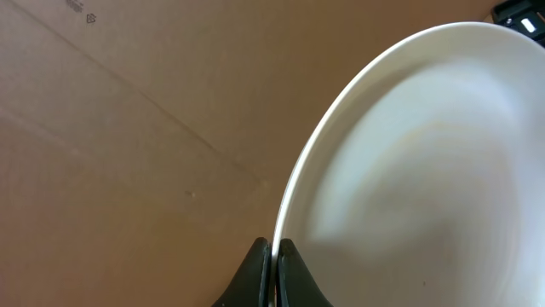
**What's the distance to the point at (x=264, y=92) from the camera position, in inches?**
~19.9 inches

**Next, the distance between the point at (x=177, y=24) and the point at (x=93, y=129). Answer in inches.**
~8.7 inches

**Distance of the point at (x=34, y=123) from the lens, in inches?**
~16.9 inches

